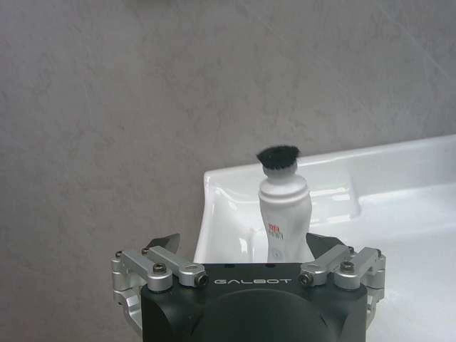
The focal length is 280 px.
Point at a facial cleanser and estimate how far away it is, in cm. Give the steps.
Location: (283, 214)
Edges: (260, 206), (310, 202)
Span in pixels = sqrt((310 - 260)^2 + (206 - 202)^2) = 50 px
Actual span: about 3.7 cm
Distance = focal length * actual span / span in pixels = 280 * 3.7 / 50 = 20.7 cm
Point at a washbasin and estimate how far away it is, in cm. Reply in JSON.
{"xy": [399, 206], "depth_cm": 37.3}
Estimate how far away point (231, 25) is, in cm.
35.8
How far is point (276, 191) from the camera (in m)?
0.202
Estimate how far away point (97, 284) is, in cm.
51.3
